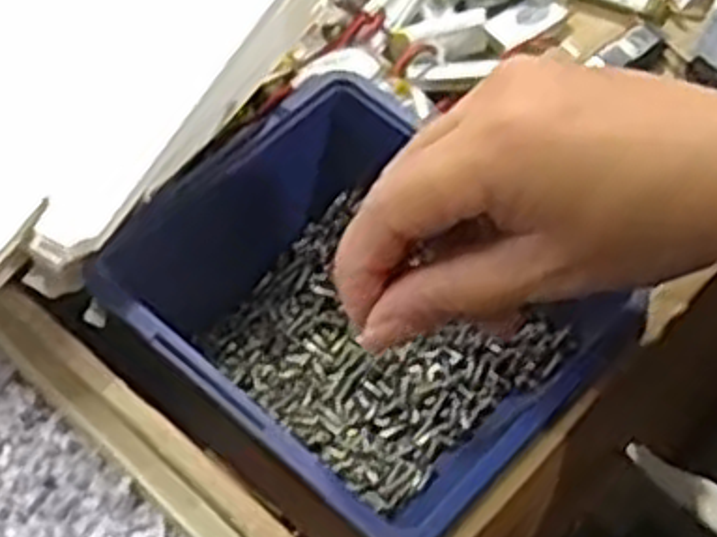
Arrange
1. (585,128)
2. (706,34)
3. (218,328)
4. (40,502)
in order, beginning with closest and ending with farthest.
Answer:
(585,128) < (40,502) < (218,328) < (706,34)

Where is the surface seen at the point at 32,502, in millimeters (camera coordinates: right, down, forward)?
(-100, 72, 370)

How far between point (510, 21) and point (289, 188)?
0.159 m

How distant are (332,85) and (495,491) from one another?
0.157m

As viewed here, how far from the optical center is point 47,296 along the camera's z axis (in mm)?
374

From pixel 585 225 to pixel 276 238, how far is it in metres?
0.150

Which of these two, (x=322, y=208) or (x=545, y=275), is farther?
(x=322, y=208)

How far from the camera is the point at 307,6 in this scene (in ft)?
1.438

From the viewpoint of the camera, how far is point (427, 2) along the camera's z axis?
50.5 cm

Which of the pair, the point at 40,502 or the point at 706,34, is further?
the point at 706,34

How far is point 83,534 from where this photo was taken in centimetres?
36.1

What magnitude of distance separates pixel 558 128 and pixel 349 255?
0.225 ft

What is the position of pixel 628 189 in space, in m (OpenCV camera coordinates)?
(0.068, -0.020, 0.294)

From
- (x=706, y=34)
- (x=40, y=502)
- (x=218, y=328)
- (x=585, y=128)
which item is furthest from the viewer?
(x=706, y=34)

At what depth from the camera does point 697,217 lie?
0.298m

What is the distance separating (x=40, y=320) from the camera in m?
0.370

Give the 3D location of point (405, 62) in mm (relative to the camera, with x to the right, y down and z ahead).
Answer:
(19, -85, 489)

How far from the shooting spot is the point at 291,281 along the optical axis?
1.388 feet

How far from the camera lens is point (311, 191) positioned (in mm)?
424

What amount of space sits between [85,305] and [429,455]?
11.9 centimetres

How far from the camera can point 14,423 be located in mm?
388

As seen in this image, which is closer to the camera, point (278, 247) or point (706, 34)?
point (278, 247)

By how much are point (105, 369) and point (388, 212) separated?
10.7 centimetres
